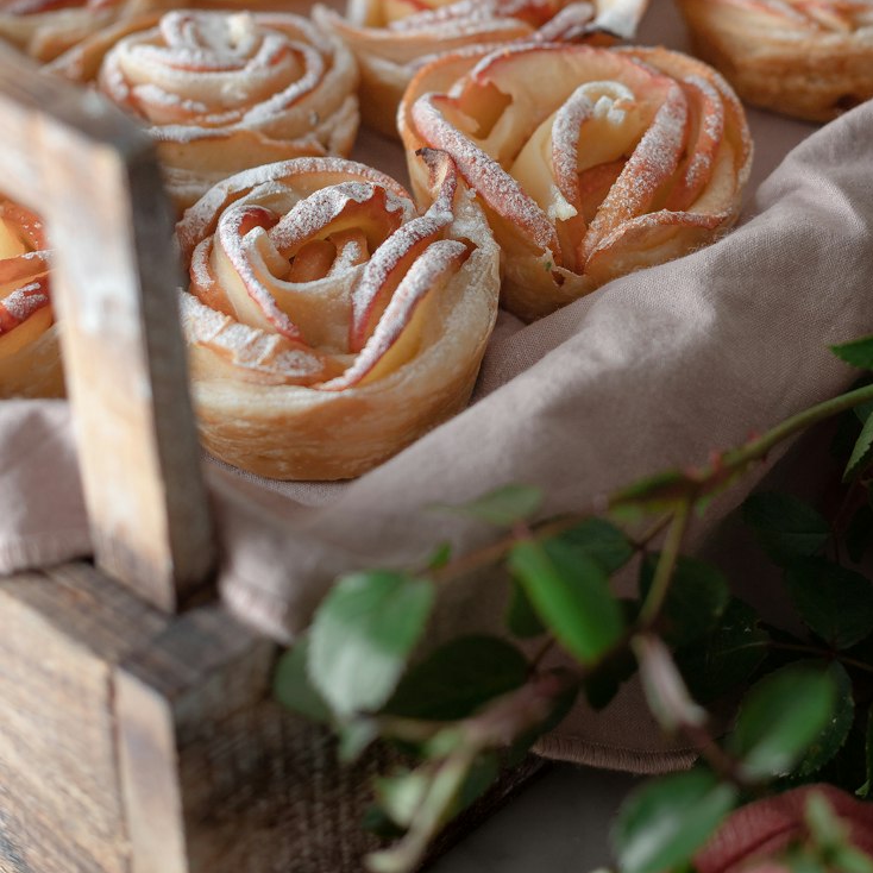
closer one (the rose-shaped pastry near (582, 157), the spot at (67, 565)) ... The spot at (67, 565).
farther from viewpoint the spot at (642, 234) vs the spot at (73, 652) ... The spot at (642, 234).
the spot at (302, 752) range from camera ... 531 mm.
